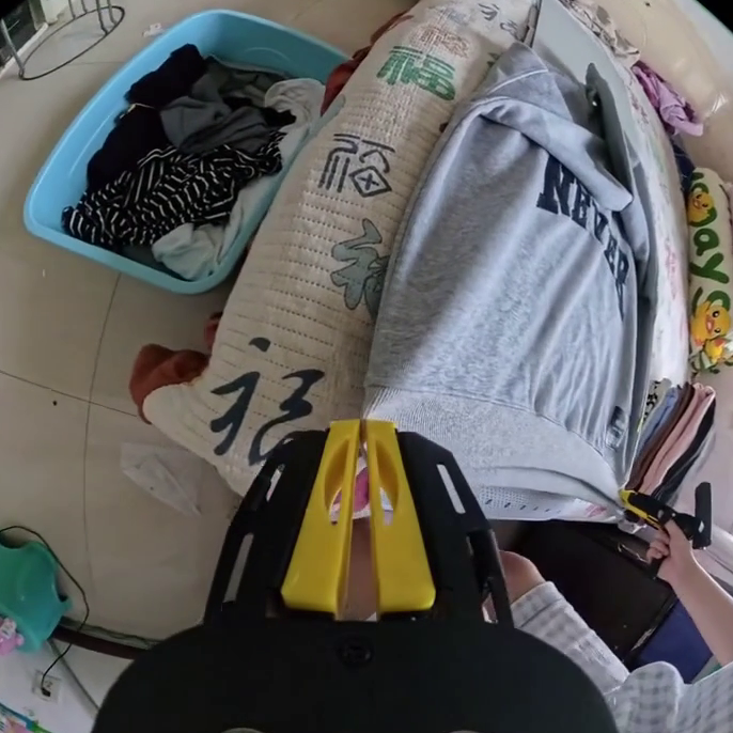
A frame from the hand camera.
Question: How far is the gray lettered sweatshirt @ [509, 289] from where the picture was taken?
Answer: 10.6 inches.

Question: distance from point [493, 164] to point [320, 303]?
Answer: 9.6 inches.

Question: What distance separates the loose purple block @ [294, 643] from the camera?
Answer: I don't see the loose purple block anywhere in the frame.

